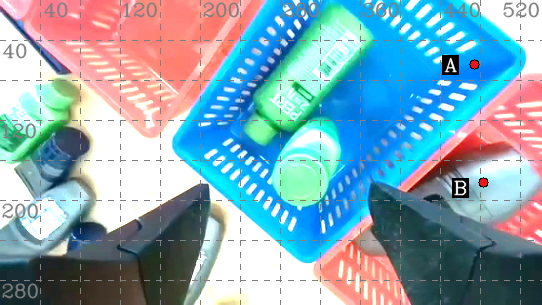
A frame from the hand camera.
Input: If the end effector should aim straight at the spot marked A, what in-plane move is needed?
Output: Right: 10 cm; up: 5 cm
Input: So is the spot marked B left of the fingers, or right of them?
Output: Right
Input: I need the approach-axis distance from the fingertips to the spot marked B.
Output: 4 cm
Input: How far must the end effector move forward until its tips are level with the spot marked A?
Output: 5 cm
